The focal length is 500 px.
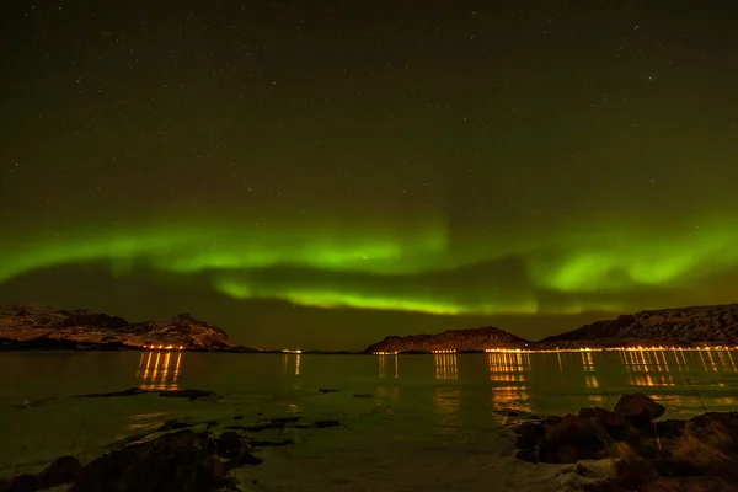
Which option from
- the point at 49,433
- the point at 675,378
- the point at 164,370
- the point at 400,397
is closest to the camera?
the point at 49,433

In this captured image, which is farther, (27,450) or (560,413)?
(560,413)

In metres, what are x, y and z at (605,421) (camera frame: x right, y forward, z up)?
(7.17, 15.15, -5.30)

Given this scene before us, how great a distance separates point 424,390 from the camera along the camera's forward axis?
138 feet

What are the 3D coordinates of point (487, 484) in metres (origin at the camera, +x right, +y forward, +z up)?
(2.67, 11.25, -5.35)

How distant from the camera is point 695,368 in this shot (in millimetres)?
77750

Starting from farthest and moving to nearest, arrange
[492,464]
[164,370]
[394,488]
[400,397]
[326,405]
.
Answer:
[164,370] → [400,397] → [326,405] → [492,464] → [394,488]

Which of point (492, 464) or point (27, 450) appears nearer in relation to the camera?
point (492, 464)

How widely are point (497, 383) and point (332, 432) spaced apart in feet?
109

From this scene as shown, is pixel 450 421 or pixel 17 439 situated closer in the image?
pixel 17 439

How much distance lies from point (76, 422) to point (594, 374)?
60013 millimetres

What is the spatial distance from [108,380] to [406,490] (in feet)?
161

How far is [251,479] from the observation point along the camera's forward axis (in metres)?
11.6

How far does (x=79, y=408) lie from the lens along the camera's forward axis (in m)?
27.1

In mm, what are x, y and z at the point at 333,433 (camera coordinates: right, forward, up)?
(-1338, 19109, -7161)

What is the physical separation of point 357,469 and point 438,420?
10.8m

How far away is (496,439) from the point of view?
17.1 m

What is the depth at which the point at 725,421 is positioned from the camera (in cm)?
1198

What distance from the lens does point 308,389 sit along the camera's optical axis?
42344 mm

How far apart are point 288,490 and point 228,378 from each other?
51184 millimetres

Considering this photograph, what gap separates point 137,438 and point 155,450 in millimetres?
9453

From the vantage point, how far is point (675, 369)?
74000 millimetres

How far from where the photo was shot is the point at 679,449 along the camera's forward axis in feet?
35.0
